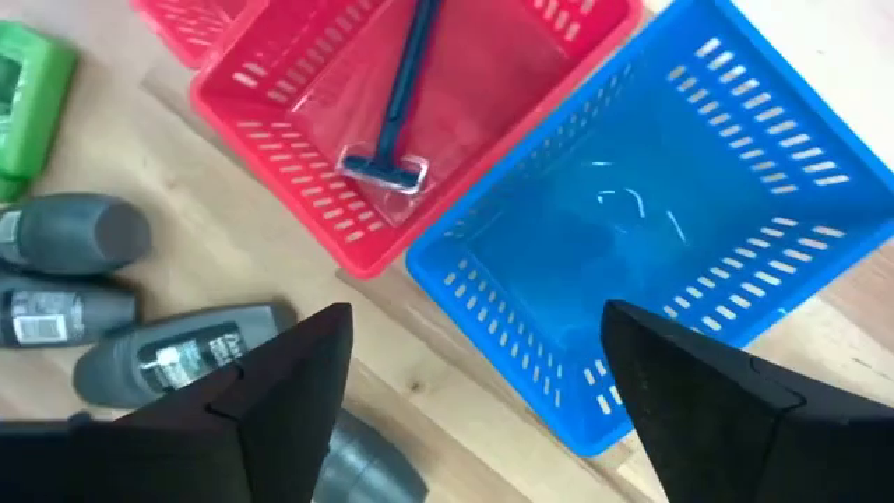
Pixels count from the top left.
The alignment correction needed for the black razor at 398,98 in the gripper's own frame is 34 millimeters left and 48 millimeters up.
To line up with the blue basket at 657,238, the gripper must shift right.
Ignoring sideways offset, the black razor at 398,98 is ahead of the fingertips along the gripper's pointing direction by 133 millimeters.
Counting only the direction the gripper points, the blue basket at 657,238 is ahead of the jaw tips by 115 millimeters.
